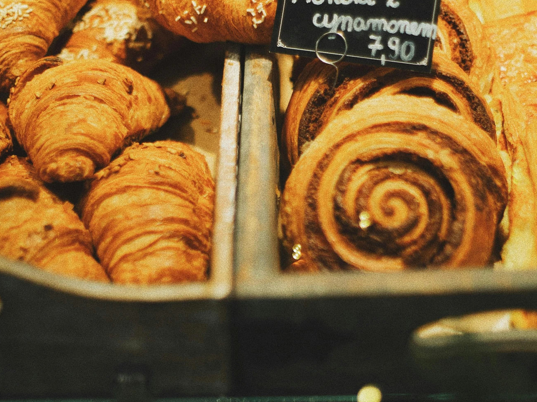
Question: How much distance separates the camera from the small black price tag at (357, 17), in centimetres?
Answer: 43.8 cm.

